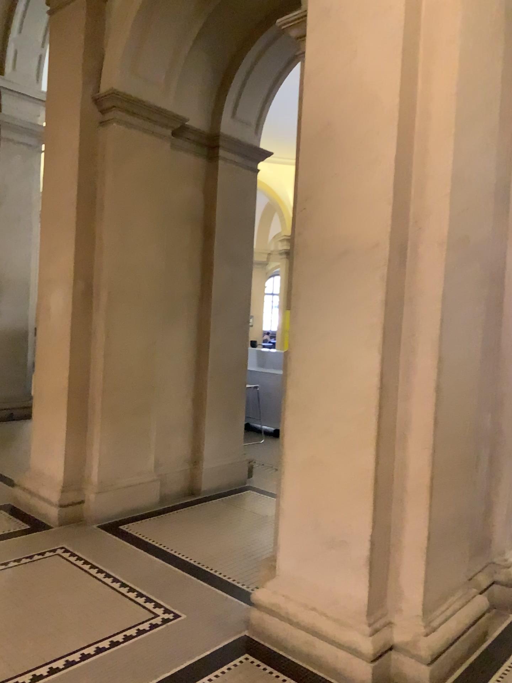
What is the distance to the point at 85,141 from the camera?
4371 mm

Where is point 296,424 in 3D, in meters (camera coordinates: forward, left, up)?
(2.84, -0.20, -0.45)

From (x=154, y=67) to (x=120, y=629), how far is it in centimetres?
386

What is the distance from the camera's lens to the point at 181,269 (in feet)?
16.3

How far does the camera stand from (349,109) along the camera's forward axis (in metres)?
2.66

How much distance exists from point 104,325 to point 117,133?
4.84 feet

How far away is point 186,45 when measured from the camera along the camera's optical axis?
455 centimetres

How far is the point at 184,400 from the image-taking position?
16.3 feet

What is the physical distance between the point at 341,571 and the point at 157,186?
10.7 ft

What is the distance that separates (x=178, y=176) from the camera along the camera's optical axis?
4863mm

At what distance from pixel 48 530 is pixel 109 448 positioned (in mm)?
710

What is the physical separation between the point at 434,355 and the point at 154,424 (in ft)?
9.18

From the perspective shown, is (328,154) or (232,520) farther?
(232,520)

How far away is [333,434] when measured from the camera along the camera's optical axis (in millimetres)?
2691

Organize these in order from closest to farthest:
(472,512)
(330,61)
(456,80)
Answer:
(456,80) < (330,61) < (472,512)

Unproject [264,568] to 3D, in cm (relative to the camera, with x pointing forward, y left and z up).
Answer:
(307, -5, -126)

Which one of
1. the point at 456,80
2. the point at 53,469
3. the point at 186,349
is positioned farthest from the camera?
the point at 186,349

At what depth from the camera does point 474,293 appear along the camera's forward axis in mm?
2838

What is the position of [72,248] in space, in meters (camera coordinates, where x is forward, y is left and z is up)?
(4.33, 1.39, 0.65)

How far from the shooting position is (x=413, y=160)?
259 centimetres

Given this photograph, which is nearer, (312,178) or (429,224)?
(429,224)

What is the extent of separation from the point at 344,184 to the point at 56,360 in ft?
8.88

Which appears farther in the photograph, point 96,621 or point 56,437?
point 56,437
